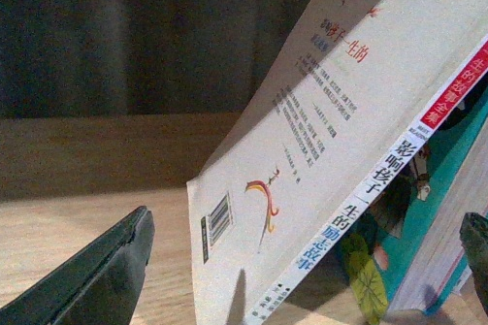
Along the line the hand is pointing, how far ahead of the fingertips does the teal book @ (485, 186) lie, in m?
0.059 m
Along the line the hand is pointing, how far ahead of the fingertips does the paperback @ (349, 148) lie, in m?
0.049 m
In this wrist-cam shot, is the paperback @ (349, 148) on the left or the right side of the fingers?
right
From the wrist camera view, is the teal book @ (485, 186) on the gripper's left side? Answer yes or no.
no
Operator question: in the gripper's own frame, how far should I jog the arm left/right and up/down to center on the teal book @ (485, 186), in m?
right 0.085 m and down 0.032 m
